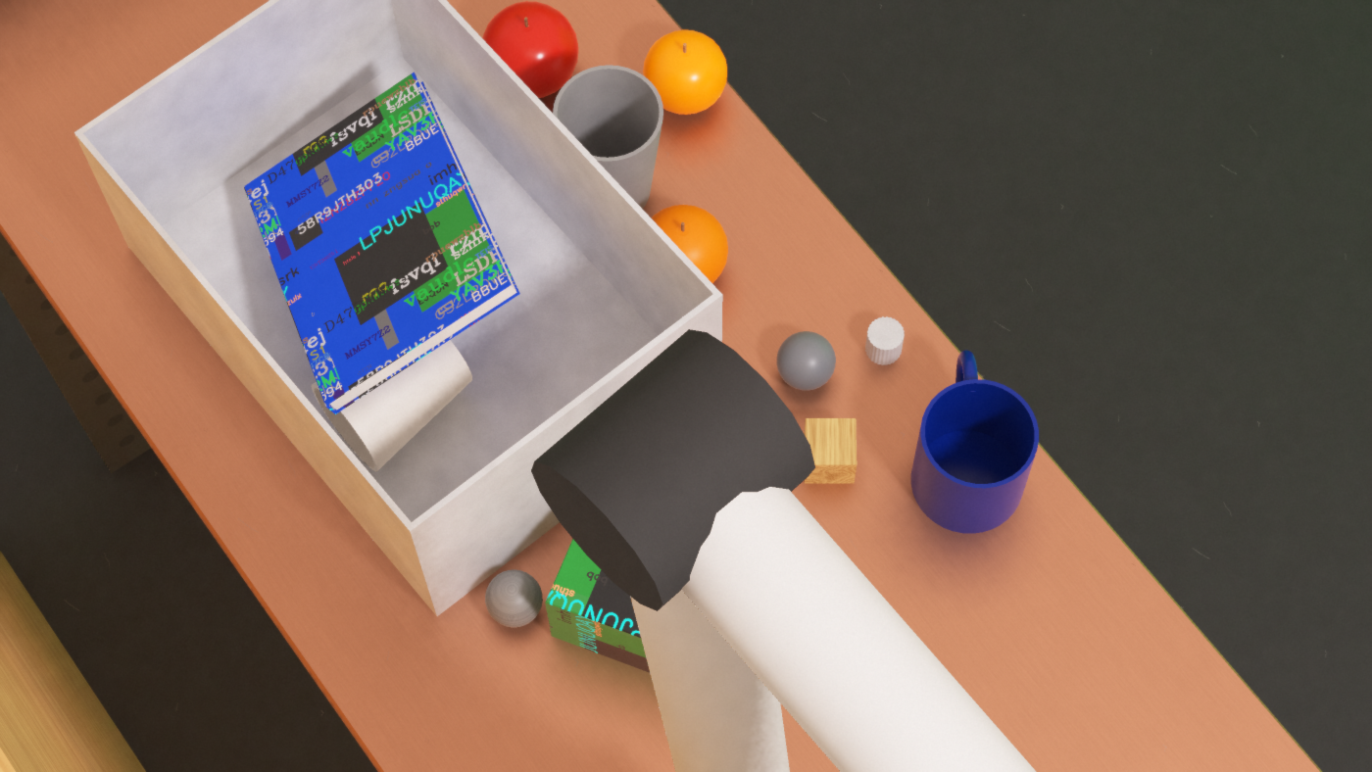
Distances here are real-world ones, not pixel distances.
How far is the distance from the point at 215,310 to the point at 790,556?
2.688 feet

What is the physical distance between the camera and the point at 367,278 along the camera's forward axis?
5.622 ft

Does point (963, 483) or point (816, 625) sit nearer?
point (816, 625)

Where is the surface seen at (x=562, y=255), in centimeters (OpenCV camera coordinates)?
(-9.2, -9.7, 182.3)

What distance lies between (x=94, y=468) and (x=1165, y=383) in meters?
1.207

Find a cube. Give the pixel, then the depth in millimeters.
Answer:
(832,450), 1722 millimeters

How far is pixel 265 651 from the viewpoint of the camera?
2.649 metres

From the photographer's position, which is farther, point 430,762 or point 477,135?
point 477,135

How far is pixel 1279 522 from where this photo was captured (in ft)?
8.858

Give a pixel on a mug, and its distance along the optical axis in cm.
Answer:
(973,451), 175.5 cm

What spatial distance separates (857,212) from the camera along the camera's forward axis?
286.1 cm

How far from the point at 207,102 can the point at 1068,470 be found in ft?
4.187

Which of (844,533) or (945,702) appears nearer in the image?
(945,702)

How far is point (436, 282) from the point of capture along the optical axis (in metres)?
1.684

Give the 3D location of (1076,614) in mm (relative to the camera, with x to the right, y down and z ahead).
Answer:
(272, 160, 1709)

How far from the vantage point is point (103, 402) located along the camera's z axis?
2.598 meters

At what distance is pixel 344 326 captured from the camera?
1.702 meters

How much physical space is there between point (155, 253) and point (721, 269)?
405mm

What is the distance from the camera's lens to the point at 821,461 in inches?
67.66
